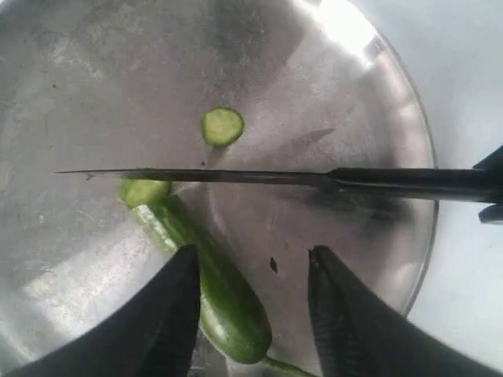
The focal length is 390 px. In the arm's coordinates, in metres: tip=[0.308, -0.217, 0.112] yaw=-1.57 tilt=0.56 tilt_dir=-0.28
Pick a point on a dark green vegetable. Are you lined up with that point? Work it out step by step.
Dark green vegetable: at (224, 294)
Spot straight below the gripper: (228, 262)
Gap right in the image ≈ -0.003 m
Gap up in the image ≈ -0.013 m
Image right, in the arm's axes = (cos(yaw), sin(yaw)) = (cos(-1.57), sin(-1.57)) = (0.001, -1.000)
Image up, in the arm's axes = (-sin(yaw), cos(yaw)) = (1.000, 0.001)
Move = gap right * image right + gap up * image up = -0.003 * (0.001, -1.000) + (-0.013) * (1.000, 0.001) = (-0.013, 0.003) m
New position = tip + move = (0.308, -0.217) + (-0.013, 0.003) = (0.295, -0.214) m
Length of the move = sqrt((-0.013)^2 + 0.003^2) = 0.013 m
Lined up (within 0.02 m)? 0.013 < 0.02, so yes
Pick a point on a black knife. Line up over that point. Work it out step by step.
Black knife: at (213, 176)
Spot straight below the gripper: (228, 262)
Gap right in the image ≈ -0.007 m
Gap up in the image ≈ 0.045 m
Image right, in the arm's axes = (cos(yaw), sin(yaw)) = (cos(-1.57), sin(-1.57)) = (0.001, -1.000)
Image up, in the arm's axes = (-sin(yaw), cos(yaw)) = (1.000, 0.001)
Move = gap right * image right + gap up * image up = -0.007 * (0.001, -1.000) + 0.045 * (1.000, 0.001) = (0.045, 0.007) m
New position = tip + move = (0.308, -0.217) + (0.045, 0.007) = (0.353, -0.210) m
Length of the move = sqrt(0.045^2 + 0.007^2) = 0.046 m
Lined up already (within 0.02 m)? 0.046 >= 0.02, so no
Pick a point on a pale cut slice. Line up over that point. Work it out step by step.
Pale cut slice: at (222, 125)
Spot straight below the gripper: (228, 262)
Gap right in the image ≈ -0.003 m
Gap up in the image ≈ 0.072 m
Image right, in the arm's axes = (cos(yaw), sin(yaw)) = (cos(-1.57), sin(-1.57)) = (0.001, -1.000)
Image up, in the arm's axes = (-sin(yaw), cos(yaw)) = (1.000, 0.001)
Move = gap right * image right + gap up * image up = -0.003 * (0.001, -1.000) + 0.072 * (1.000, 0.001) = (0.072, 0.003) m
New position = tip + move = (0.308, -0.217) + (0.072, 0.003) = (0.380, -0.214) m
Length of the move = sqrt(0.072^2 + 0.003^2) = 0.072 m
Lined up already (within 0.02 m)? 0.072 >= 0.02, so no
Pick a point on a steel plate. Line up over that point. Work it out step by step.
Steel plate: at (369, 86)
Spot straight below the gripper: (228, 262)
Gap right in the image ≈ 0.084 m
Gap up in the image ≈ 0.100 m
Image right, in the arm's axes = (cos(yaw), sin(yaw)) = (cos(-1.57), sin(-1.57)) = (0.001, -1.000)
Image up, in the arm's axes = (-sin(yaw), cos(yaw)) = (1.000, 0.001)
Move = gap right * image right + gap up * image up = 0.084 * (0.001, -1.000) + 0.100 * (1.000, 0.001) = (0.100, -0.084) m
New position = tip + move = (0.308, -0.217) + (0.100, -0.084) = (0.408, -0.301) m
Length of the move = sqrt(0.100^2 + (-0.084)^2) = 0.131 m
Lined up already (within 0.02 m)? 0.131 >= 0.02, so no
